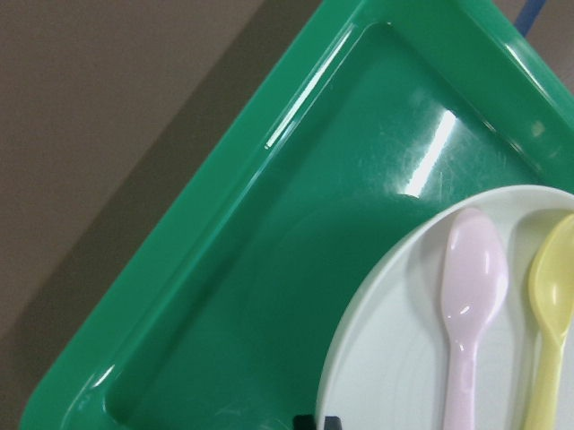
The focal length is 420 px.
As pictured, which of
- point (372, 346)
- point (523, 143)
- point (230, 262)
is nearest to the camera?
point (372, 346)

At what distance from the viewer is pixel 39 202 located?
0.160 m

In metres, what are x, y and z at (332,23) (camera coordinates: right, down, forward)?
(0.018, -0.078, 0.168)

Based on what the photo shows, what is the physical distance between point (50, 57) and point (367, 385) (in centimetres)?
17.6

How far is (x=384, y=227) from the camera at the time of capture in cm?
20.5

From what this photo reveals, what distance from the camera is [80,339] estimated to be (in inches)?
5.49

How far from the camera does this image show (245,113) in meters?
0.158

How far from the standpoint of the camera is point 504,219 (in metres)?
0.174

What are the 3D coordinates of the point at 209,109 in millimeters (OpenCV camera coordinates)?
(-34, -46, 180)

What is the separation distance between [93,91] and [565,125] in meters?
0.221

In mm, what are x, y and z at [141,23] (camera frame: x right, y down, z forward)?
(-60, -79, 171)

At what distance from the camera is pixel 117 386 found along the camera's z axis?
16.7 cm

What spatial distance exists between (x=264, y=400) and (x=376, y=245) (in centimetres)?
8.9

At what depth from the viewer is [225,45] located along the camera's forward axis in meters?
0.182

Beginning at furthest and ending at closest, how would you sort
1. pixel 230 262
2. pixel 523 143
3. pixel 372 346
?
1. pixel 523 143
2. pixel 230 262
3. pixel 372 346

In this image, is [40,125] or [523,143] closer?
[40,125]

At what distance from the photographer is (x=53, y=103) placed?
161mm

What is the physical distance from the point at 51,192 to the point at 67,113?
0.103 feet

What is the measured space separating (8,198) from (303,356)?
13.8 centimetres

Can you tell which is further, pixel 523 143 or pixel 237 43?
pixel 523 143

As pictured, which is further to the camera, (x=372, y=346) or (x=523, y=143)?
(x=523, y=143)

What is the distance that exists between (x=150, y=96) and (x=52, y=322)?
0.099m

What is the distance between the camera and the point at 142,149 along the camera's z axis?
17.2cm
